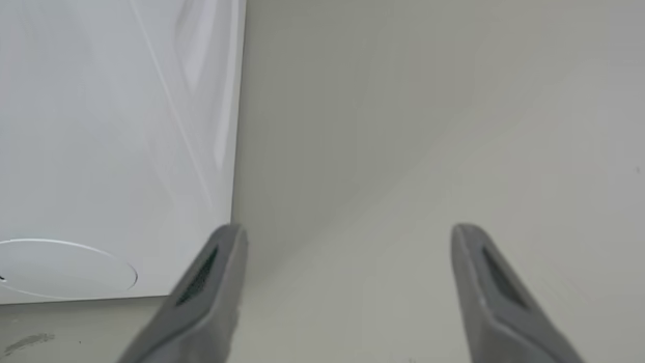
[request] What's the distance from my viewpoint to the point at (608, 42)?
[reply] 66.2 cm
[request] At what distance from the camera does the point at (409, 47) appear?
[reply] 68.0 cm
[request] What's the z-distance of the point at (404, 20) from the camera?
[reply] 71.3 cm
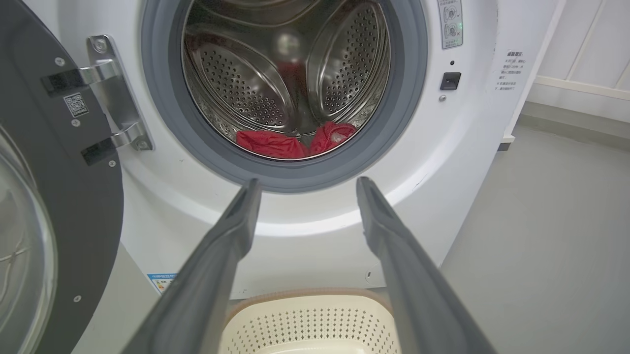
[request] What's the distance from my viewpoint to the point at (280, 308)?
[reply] 43.2 cm
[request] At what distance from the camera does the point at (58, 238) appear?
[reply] 22.9 cm
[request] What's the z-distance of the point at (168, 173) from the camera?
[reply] 36.1 cm
